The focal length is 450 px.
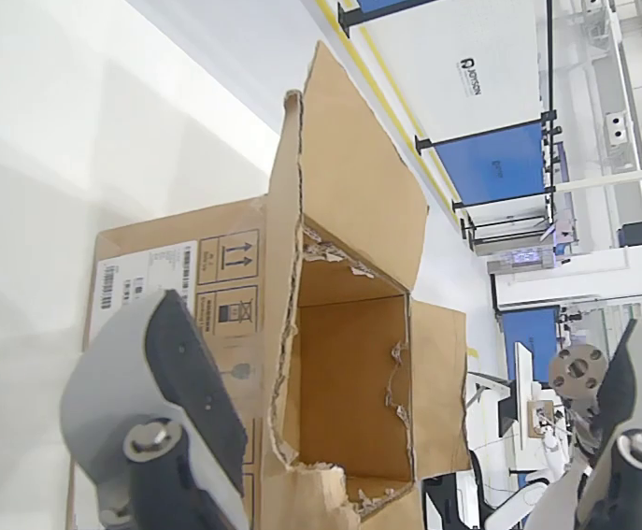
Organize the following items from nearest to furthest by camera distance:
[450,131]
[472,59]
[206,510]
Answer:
[206,510] < [472,59] < [450,131]

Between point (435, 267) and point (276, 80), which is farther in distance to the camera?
point (435, 267)

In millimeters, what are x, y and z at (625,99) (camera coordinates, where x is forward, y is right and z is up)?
(5475, 4030, 2263)

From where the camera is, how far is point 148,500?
2.98 inches

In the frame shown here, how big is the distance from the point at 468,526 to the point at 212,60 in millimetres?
2842

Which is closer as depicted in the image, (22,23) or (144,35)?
(22,23)

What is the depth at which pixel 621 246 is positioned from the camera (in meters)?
5.142

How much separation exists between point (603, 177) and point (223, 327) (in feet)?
20.806

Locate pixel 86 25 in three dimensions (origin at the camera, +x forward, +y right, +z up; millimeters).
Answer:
(411, -190, 194)

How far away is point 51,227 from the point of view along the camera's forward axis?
35.9cm

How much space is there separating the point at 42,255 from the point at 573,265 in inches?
238.94

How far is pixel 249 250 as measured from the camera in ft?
0.987

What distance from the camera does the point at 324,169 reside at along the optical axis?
0.362 metres

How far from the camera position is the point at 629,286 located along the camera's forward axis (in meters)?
4.873

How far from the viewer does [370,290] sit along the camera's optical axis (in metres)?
0.558

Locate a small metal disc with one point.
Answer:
(579,371)

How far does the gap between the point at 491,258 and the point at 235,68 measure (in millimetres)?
5249

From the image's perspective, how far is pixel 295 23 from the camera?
6.964 feet

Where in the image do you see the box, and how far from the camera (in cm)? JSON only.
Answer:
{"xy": [347, 380], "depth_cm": 56.5}
